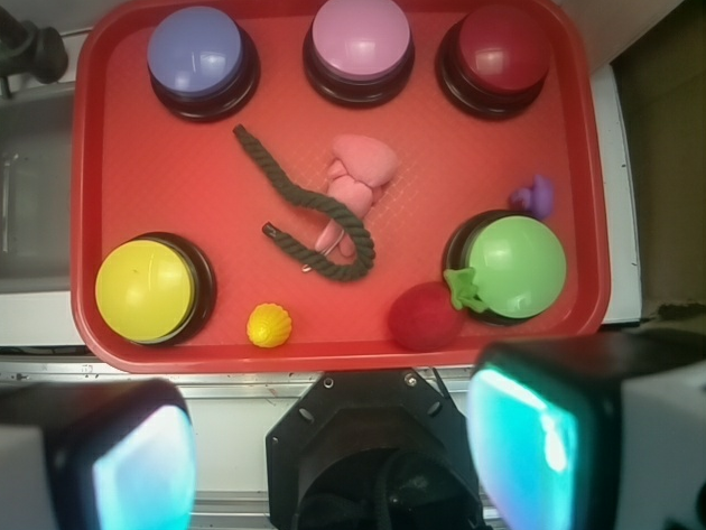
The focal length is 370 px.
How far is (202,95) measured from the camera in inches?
10.53

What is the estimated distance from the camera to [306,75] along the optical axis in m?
0.293

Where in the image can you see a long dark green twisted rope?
(287, 189)

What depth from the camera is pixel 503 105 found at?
0.962 ft

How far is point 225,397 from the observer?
0.287 m

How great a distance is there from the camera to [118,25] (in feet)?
0.917

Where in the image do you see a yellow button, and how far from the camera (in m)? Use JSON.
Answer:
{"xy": [144, 289], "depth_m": 0.245}

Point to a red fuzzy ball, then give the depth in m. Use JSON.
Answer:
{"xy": [427, 315], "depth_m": 0.265}

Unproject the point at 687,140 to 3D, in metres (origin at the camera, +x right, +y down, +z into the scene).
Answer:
(0.269, -0.100, 0.278)

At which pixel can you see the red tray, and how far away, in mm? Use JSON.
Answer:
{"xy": [118, 176], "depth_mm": 281}

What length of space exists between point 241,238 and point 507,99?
0.767ft

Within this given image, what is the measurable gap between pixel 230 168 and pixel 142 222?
0.081m

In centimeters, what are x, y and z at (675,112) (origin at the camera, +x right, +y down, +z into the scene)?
(26.6, -12.5, 28.5)

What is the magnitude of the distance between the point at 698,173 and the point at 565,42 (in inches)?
5.96

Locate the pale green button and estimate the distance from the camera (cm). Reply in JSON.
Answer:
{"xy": [520, 265], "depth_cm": 26.2}

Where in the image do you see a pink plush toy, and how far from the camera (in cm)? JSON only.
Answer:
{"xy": [362, 168], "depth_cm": 26.2}

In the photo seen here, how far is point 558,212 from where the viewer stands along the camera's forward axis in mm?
305

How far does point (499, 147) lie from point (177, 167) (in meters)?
0.260

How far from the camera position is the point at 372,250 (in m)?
0.267

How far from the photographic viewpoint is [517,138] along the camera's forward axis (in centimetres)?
30.6
